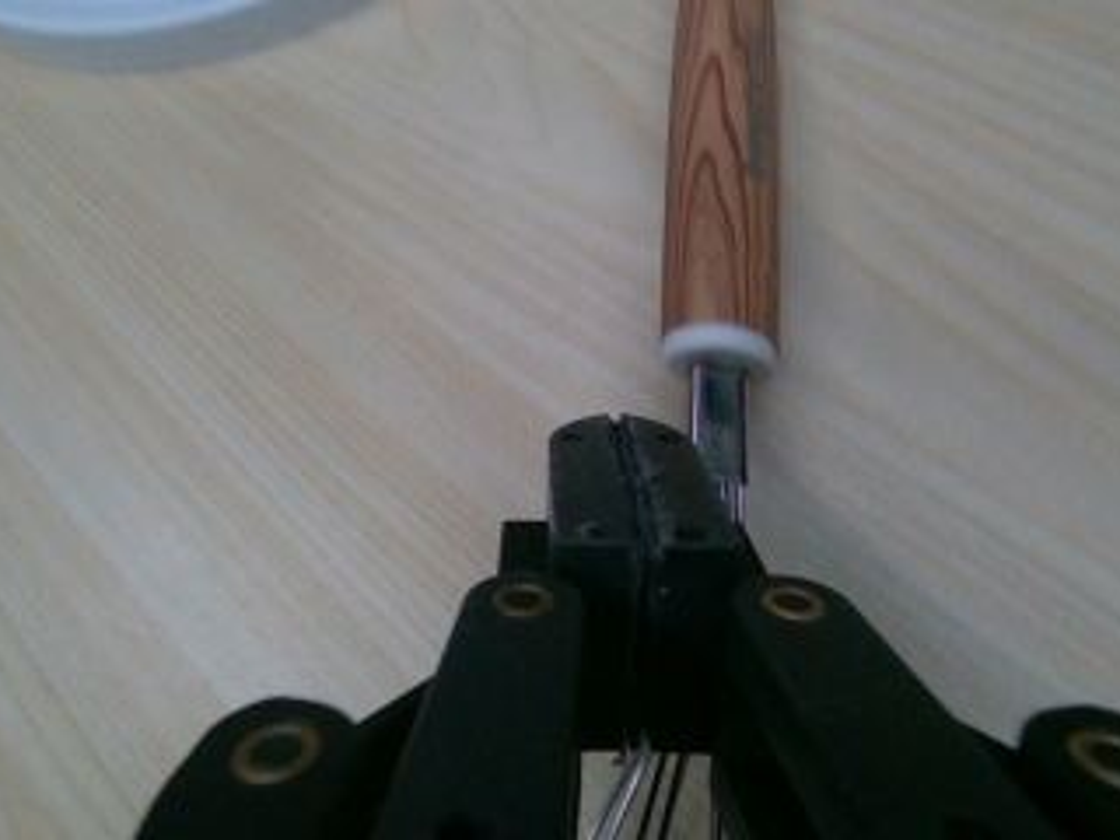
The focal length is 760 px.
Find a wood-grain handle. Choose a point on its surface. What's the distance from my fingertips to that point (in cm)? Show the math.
Where the fingertips would meet: at (597, 478), depth ≈ 11.2 cm
Wood-grain handle: at (722, 253), depth ≈ 13.0 cm
Ahead = object depth − fingertip depth = 13.0 − 11.2 = 1.8 cm
Right of the fingertips ≈ 2.3 cm
Down from the fingertips ≈ -3.7 cm
Distance = √(ahead² + right² + down²) = √(1.8² + 2.3² + (-3.7)²) = 4.7 cm
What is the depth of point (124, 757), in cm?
13.7
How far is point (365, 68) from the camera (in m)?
0.184
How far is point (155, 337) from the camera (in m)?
0.167
